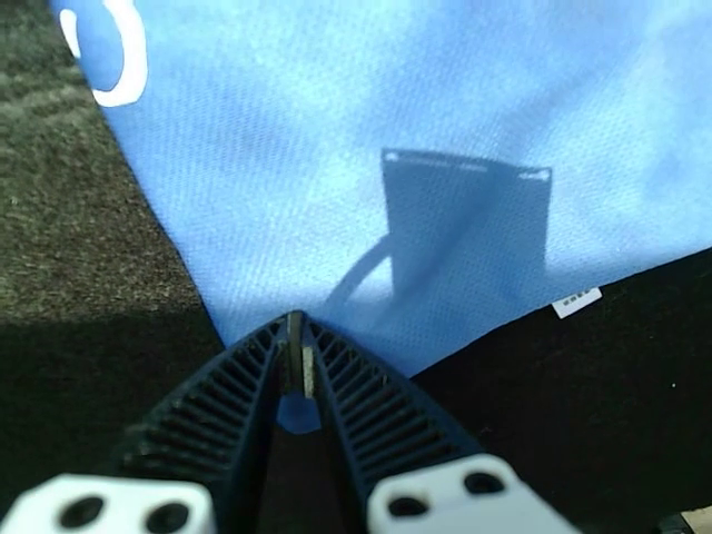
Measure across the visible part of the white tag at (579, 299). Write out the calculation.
Physical size ~ 1.4 cm
Edges: (556, 311), (599, 290)
Apparent size = sqrt((599 - 556)**2 + (311 - 290)**2) = 48 px
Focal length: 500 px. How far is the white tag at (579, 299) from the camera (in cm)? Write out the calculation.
Distance = focal length * physical size / apparent size = 500 * 1.4 / 48 = 14.6 cm
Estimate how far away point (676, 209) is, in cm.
13.7
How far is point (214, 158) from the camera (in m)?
0.124
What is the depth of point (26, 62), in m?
0.118
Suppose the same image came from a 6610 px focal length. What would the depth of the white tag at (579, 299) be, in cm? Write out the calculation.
Distance = focal length * physical size / apparent size = 6610 * 1.4 / 48 = 192.8 cm
